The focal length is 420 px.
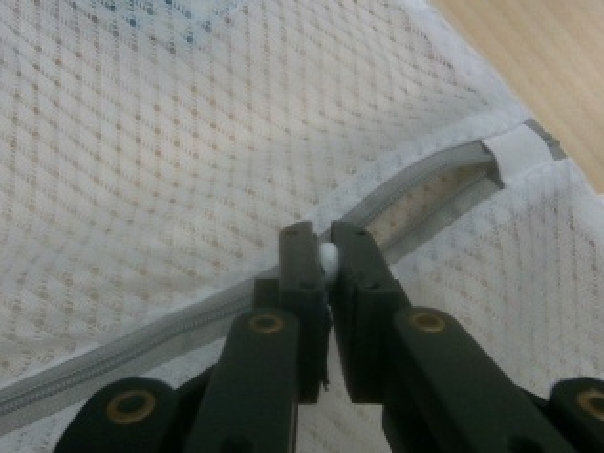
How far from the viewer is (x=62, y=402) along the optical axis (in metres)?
0.094

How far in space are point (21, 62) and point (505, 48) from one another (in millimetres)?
177

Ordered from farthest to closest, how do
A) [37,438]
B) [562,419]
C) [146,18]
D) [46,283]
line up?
[146,18] > [46,283] > [37,438] > [562,419]

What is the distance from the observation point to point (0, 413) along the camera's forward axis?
0.092 m

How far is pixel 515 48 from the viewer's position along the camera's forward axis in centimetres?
16.4

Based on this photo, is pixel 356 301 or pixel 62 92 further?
pixel 62 92

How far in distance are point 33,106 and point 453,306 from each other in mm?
152

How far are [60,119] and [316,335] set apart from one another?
11.7cm

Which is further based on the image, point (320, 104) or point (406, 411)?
point (320, 104)

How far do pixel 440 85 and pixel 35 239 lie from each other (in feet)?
0.483

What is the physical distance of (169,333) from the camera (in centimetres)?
10.1

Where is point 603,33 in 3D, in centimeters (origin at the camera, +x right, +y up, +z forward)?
(11.9, 7.7, 17.0)

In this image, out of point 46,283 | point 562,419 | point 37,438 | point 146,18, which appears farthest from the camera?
point 146,18

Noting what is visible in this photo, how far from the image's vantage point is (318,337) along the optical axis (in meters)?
0.075

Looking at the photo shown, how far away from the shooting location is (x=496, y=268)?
0.135m

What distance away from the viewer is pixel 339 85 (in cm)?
15.0

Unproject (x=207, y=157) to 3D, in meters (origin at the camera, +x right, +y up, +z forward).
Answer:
(-0.032, 0.023, 0.138)

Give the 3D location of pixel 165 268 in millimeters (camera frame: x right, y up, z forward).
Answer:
(-42, -13, 125)

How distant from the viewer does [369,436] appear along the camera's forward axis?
0.119 m

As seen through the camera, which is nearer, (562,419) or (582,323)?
(562,419)

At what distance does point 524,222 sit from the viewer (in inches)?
5.50

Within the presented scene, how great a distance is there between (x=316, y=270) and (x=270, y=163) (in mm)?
66

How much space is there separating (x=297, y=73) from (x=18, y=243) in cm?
10.9
